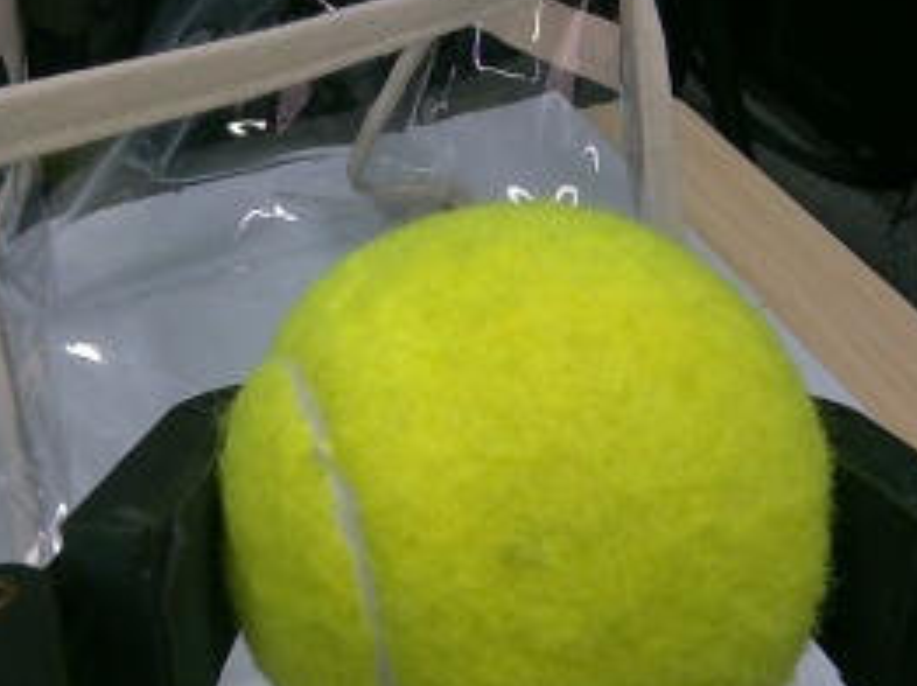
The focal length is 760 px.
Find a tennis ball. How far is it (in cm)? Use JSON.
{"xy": [523, 463], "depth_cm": 6.2}
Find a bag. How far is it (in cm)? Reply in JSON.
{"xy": [19, 250], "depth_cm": 32.6}
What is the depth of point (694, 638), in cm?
6.4
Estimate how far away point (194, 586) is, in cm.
7.3
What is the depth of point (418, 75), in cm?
36.9
